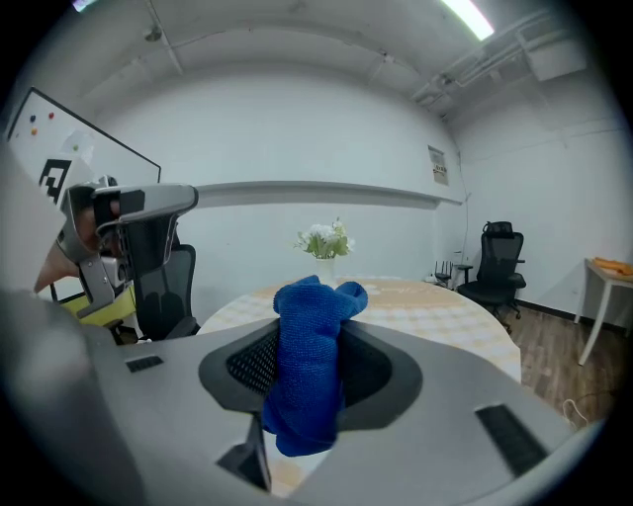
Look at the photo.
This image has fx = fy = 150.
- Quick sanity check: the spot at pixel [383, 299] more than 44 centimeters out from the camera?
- yes
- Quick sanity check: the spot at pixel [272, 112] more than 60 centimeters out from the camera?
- yes
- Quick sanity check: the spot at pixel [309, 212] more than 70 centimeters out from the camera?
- yes
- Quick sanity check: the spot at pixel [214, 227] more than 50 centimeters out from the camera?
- yes
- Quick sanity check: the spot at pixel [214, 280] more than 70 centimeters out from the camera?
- yes
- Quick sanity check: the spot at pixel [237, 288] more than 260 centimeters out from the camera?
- no
